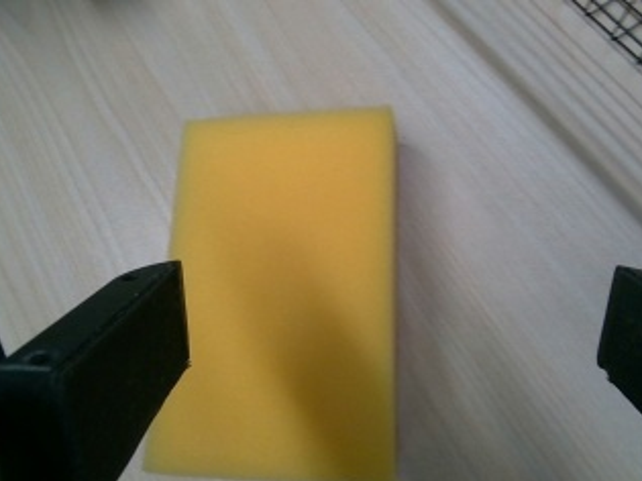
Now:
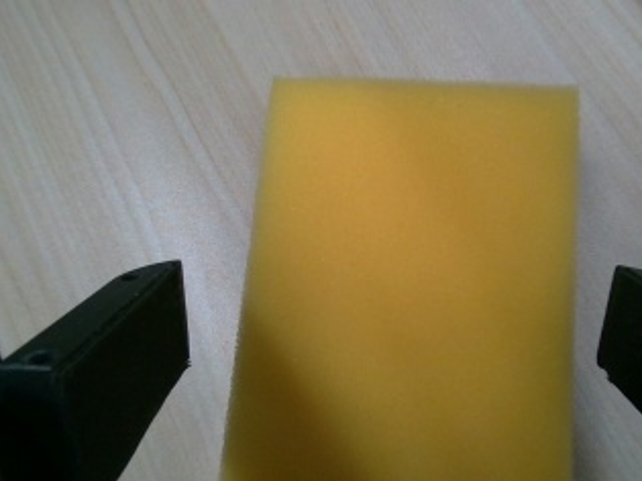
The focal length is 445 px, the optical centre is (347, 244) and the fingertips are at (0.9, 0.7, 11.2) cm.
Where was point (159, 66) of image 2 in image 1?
[120, 122]
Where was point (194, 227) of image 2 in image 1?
[147, 239]
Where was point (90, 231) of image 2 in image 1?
[70, 249]
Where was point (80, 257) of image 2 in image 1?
[63, 270]
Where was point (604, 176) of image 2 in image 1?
[446, 168]
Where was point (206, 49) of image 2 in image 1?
[154, 107]
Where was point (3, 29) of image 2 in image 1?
[5, 106]
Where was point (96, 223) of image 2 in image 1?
[75, 243]
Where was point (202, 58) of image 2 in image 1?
[151, 113]
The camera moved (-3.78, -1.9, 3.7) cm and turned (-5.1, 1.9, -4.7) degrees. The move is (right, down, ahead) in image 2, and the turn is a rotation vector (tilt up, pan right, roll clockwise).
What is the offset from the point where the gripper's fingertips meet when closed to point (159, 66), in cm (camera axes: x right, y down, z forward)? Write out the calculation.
Match in image 1: (120, 122)
Lens distortion: small
With the camera's turn undone = (120, 122) rotated by (5.1, -1.9, 4.7) degrees = (107, 56)
Disparity in x = 107 - 159 = -52 px
Pixels from centre = 107 - 347 = -240 px
Depth = (focal length · move right - pixels from centre · move ahead) / disparity = (445 · (-3.78) - (-240) · 3.7) / (-52) = (-1682.1 - (-888)) / (-52) = -794.1 / (-52) = 15.3 cm
Right of the camera = (x - centre x) · depth / focal length = (159 - 347) · 15.3 / 445 = -6.5 cm
Down from the camera = (y - centre y) · depth / focal length = (66 - 244) · 15.3 / 445 = -6.1 cm
Offset = (right, down, depth) - fingertips = (-6.5, -6.1, 15.3) - (0.9, 0.7, 11.2) = (-7.4, -6.8, 4.1) cm
Would the fingertips close on that exact spot? no
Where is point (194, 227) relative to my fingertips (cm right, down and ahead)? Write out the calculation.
Match in image 1: (147, 239)
Lens distortion: small
With the camera's turn undone = (147, 239) rotated by (5.1, -1.9, 4.7) degrees = (130, 181)
Disparity in x = 130 - 194 = -64 px
Pixels from centre = 130 - 347 = -217 px
Depth = (focal length · move right - pixels from centre · move ahead) / disparity = (445 · (-3.78) - (-217) · 3.7) / (-64) = (-1682.1 - (-802.9)) / (-64) = -879.2 / (-64) = 13.7 cm
Right of the camera = (x - centre x) · depth / focal length = (194 - 347) · 13.7 / 445 = -4.7 cm
Down from the camera = (y - centre y) · depth / focal length = (227 - 244) · 13.7 / 445 = -0.5 cm
Offset = (right, down, depth) - fingertips = (-4.7, -0.5, 13.7) - (0.9, 0.7, 11.2) = (-5.6, -1.2, 2.5) cm
Would the fingertips close on that exact spot? no
